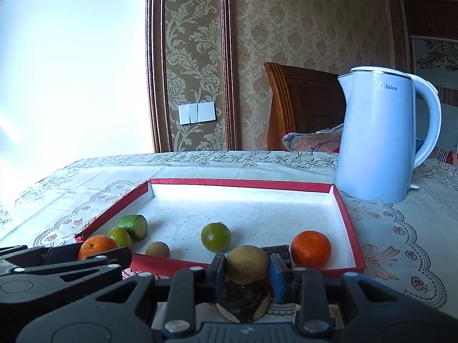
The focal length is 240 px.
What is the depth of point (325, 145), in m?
1.06
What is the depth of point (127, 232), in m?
0.27
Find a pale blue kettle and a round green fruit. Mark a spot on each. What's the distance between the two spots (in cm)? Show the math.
Pale blue kettle: pixel (378, 133), depth ≈ 33.6 cm
Round green fruit: pixel (216, 237), depth ≈ 25.2 cm
Gap across the image ≈ 29.1 cm
Depth gap = 33.6 − 25.2 = 8.4 cm
Straight-line distance = √(gap across the image² + depth gap²) = √(29.1² + 8.4²) = 30.3 cm
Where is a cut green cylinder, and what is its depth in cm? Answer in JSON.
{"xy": [133, 226], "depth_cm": 27.3}
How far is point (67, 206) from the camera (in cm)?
39.0
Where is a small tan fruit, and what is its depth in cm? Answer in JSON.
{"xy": [247, 265], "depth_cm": 13.3}
